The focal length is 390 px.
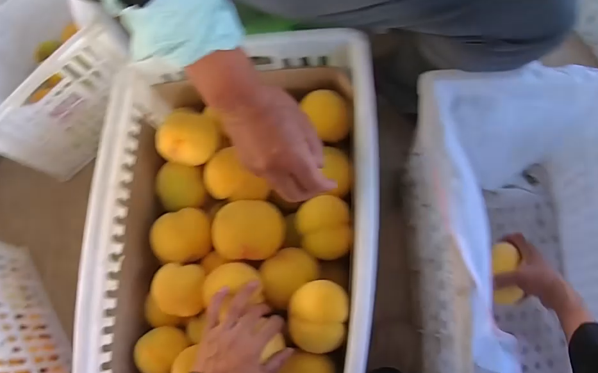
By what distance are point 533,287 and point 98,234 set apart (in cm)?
56.7

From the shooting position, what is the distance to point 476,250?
1.240 feet

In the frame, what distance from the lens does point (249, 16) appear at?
55.1cm

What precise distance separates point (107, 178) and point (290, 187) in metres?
0.256

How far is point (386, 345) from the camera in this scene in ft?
2.048

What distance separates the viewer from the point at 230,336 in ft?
1.328

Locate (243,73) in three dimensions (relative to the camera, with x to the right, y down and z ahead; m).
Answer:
(-0.048, -0.105, 0.351)

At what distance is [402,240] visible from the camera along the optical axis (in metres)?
0.692

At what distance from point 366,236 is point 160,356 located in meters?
0.323

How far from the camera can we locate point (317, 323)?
0.438m

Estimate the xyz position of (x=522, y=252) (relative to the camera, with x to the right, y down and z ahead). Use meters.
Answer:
(0.323, 0.080, 0.490)

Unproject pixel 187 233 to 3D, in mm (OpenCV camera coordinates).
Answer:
(-152, 64, 521)

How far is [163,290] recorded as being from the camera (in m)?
0.484

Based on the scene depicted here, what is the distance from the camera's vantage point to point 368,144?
434mm

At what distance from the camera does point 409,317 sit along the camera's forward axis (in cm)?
64.0
